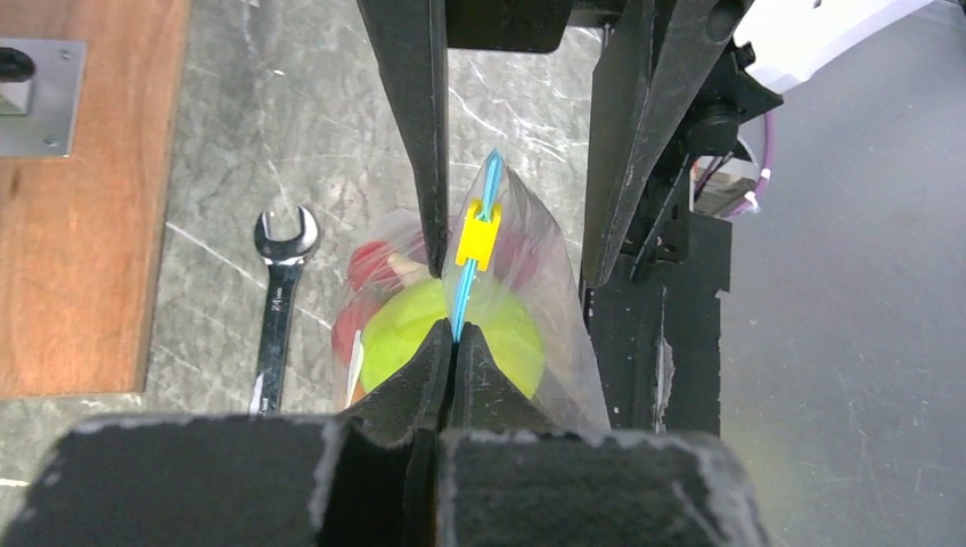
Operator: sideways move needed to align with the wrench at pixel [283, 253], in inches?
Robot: left by 5.7
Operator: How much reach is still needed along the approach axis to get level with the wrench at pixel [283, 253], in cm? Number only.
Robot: 16.4
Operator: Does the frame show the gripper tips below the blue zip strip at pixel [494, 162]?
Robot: yes
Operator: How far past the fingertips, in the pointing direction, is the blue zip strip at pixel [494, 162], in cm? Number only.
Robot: 1.6
